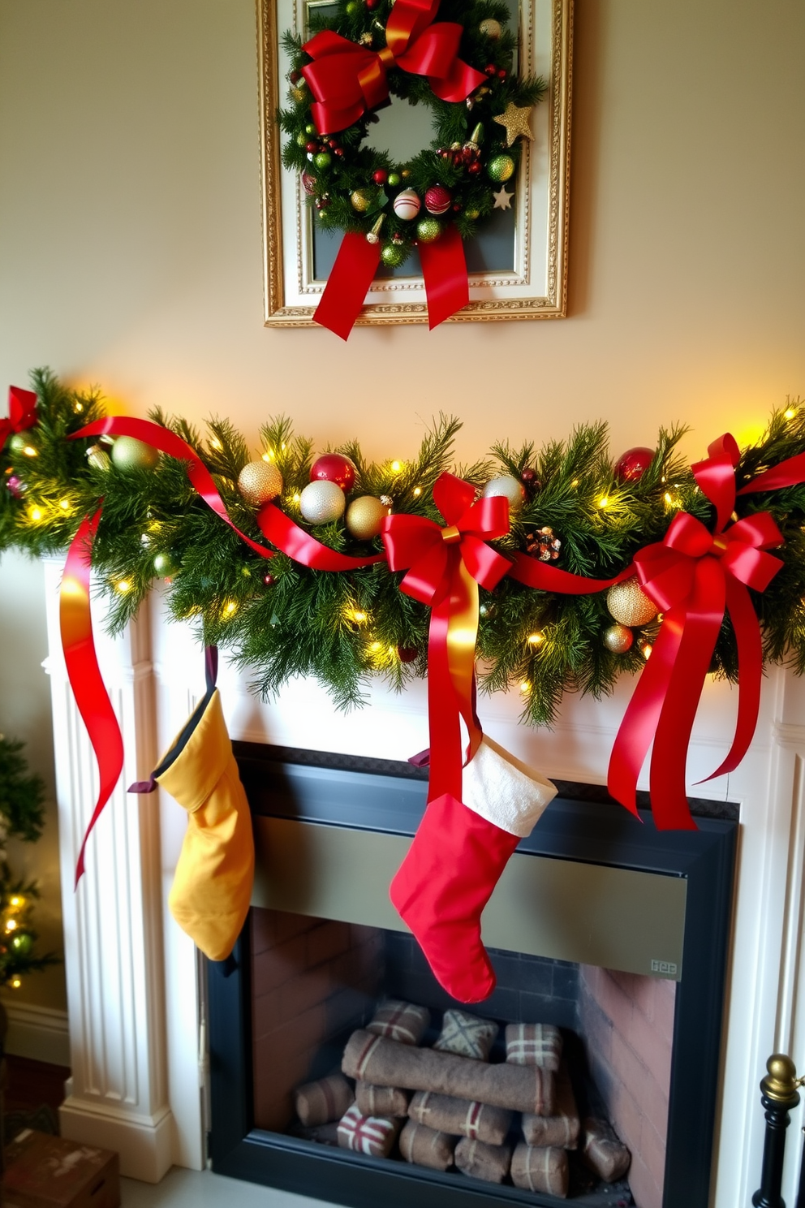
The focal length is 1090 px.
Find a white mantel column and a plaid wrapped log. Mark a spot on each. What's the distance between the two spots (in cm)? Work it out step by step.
White mantel column: pixel (113, 913), depth ~ 203.4 cm
Plaid wrapped log: pixel (448, 1073), depth ~ 204.0 cm
Gap across the image ~ 69.3 cm
Depth gap = 204.0 - 203.4 = 0.6 cm
Total distance = sqrt(gap across the image**2 + depth gap**2) = sqrt(69.3**2 + 0.6**2) = 69.3 cm
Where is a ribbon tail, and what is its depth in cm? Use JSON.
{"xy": [88, 672], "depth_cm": 179.4}
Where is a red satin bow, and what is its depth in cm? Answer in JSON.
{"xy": [691, 636], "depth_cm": 149.6}
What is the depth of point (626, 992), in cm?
194.2
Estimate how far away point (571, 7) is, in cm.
166.6
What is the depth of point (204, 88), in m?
1.879
